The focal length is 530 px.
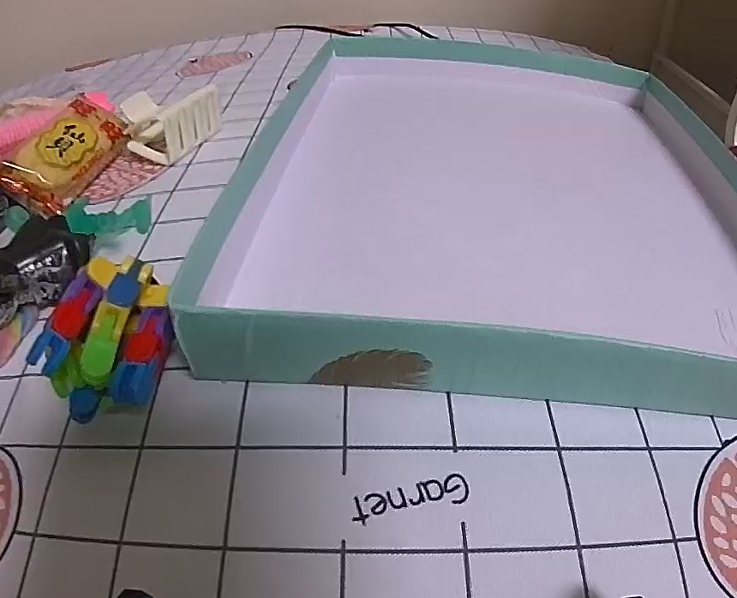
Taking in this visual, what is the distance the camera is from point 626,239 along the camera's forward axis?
0.208 meters

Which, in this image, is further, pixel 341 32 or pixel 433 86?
pixel 341 32

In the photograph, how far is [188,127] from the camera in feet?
0.885

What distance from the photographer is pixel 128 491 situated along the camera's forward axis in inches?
4.91

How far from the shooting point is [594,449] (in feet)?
0.437

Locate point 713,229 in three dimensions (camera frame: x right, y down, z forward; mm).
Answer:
(170, -47, 224)

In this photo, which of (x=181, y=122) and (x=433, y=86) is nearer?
(x=181, y=122)

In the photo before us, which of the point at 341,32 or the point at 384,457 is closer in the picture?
the point at 384,457

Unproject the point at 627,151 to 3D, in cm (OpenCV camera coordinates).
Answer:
(14.9, -9.7, 28.0)

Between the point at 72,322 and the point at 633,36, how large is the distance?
25.97 inches

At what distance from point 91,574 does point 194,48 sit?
0.532m

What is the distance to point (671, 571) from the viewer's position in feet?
0.344

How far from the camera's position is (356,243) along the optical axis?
0.654 ft

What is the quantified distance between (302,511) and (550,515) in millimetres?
63

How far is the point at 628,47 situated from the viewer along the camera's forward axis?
542mm

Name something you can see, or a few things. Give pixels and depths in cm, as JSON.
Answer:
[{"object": "shallow teal box", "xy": [528, 361], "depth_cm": 13.5}, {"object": "multicoloured block toy", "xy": [109, 343], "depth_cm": 12.6}, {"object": "grid cloth", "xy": [402, 550], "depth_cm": 11.2}, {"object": "white comb", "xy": [185, 113], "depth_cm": 26.3}, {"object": "yellow snack packet", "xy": [68, 153], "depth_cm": 23.7}]

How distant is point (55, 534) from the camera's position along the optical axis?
114mm

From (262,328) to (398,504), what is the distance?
5.6 cm
